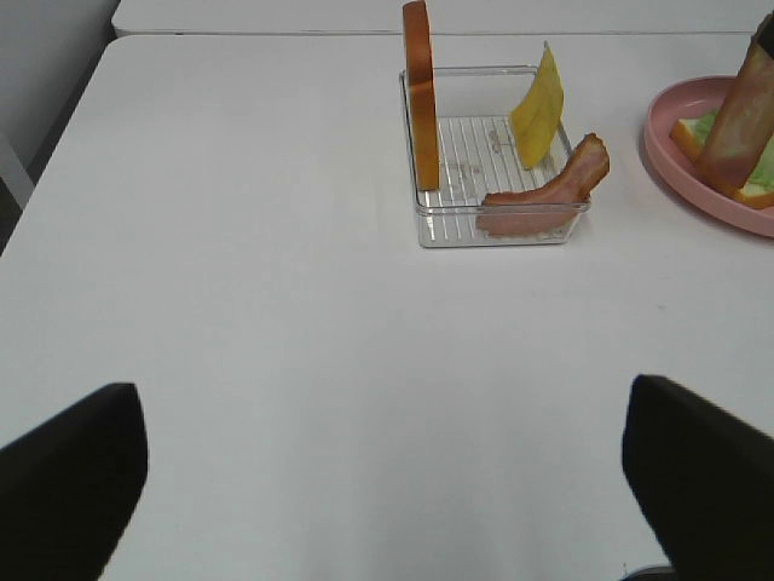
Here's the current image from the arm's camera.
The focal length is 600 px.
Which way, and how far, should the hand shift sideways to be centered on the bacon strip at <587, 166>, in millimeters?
157 mm right
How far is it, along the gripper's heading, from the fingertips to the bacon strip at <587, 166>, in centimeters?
34.4 cm
